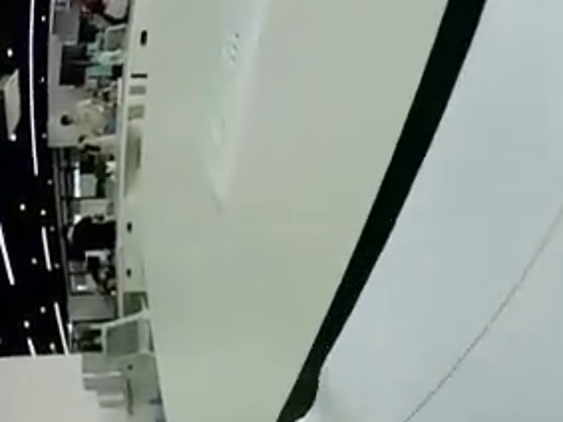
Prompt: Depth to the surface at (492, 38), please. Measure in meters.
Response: 0.056 meters or so.

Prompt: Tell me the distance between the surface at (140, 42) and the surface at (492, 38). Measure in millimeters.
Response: ~2155 millimeters

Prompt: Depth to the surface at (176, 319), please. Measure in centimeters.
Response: About 37.2 centimeters.

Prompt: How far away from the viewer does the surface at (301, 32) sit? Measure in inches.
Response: The camera is 4.9 inches from the surface at (301, 32).

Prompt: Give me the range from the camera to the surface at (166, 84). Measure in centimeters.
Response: It's roughly 45.5 centimeters from the lens.

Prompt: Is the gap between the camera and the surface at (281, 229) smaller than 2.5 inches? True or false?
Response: False

